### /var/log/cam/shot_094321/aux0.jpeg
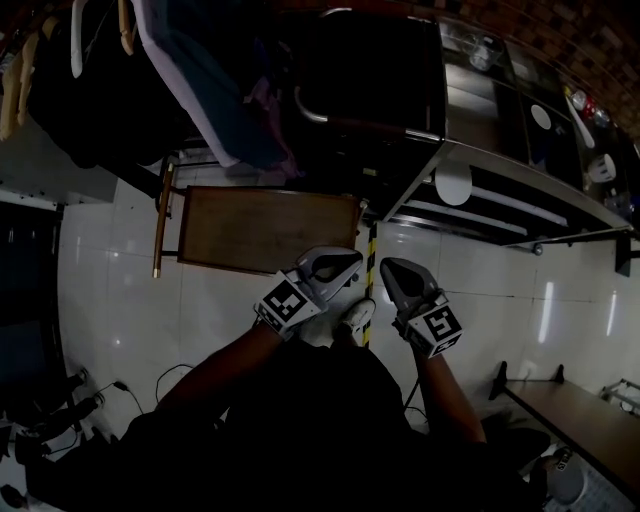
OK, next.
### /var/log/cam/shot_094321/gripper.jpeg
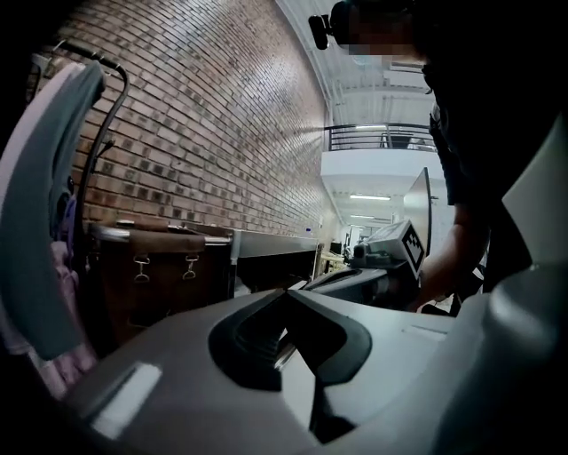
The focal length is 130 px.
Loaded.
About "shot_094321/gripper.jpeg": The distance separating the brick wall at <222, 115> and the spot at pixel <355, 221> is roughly 5.46 metres.
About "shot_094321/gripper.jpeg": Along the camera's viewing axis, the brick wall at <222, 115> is 0.68 metres out.
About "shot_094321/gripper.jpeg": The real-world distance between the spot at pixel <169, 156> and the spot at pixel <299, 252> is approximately 1.01 metres.
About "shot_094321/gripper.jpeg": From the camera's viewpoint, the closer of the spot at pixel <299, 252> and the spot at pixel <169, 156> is the spot at pixel <169, 156>.
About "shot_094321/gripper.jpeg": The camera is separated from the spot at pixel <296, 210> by 1.86 metres.
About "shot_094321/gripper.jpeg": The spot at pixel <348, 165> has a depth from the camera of 2.54 metres.
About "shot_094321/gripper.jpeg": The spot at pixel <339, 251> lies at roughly 4.75 metres from the camera.
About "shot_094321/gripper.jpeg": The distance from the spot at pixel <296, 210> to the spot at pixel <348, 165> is 1.73 metres.
